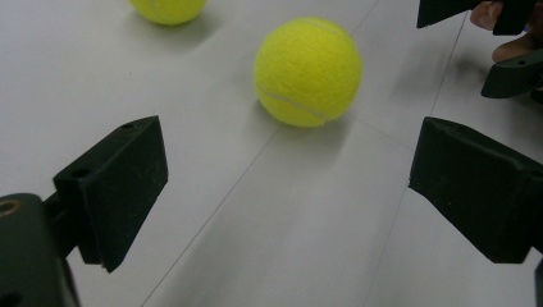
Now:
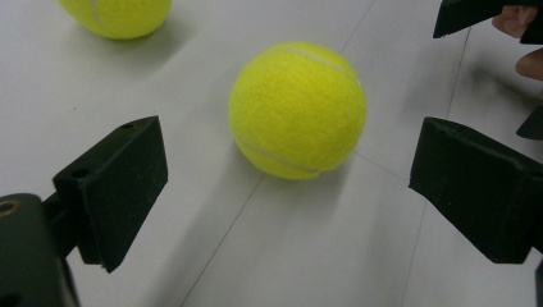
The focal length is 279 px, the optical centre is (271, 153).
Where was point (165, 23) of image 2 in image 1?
[200, 16]
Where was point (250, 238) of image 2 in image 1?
[267, 172]
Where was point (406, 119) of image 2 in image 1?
[399, 96]
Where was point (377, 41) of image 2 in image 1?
[375, 36]
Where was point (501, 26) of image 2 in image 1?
[477, 21]
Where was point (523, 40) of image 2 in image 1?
[494, 31]
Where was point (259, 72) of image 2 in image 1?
[279, 35]
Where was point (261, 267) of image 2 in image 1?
[276, 193]
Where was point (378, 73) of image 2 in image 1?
[375, 61]
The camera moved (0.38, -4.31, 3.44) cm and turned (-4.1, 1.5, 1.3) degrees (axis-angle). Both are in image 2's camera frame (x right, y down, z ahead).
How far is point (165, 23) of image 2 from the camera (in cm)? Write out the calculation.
Match in image 1: (200, 16)
Lens distortion: small
Corrected for the turn = (200, 16) rotated by (4.1, -1.5, -1.3) degrees = (186, -9)
Shift in y = -9 - 23 = -32 px
Pixels from centre = -9 - 153 = -162 px
Depth = (focal length * move down - pixels from centre * move ahead) / shift = (279 * (-4.31) - (-162) * 3.44) / (-32) = (-1202.49 - (-557.28)) / (-32) = -645.21 / (-32) = 20.2 cm
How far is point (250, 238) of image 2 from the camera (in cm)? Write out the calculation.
Match in image 1: (267, 172)
Lens distortion: small
Corrected for the turn = (267, 172) rotated by (4.1, -1.5, -1.3) degrees = (260, 152)
Shift in y = 152 - 238 = -86 px
Pixels from centre = 152 - 153 = -1 px
Depth = (focal length * move down - pixels from centre * move ahead) / shift = (279 * (-4.31) - (-1) * 3.44) / (-86) = (-1202.49 - (-3.44)) / (-86) = -1199.05 / (-86) = 13.9 cm
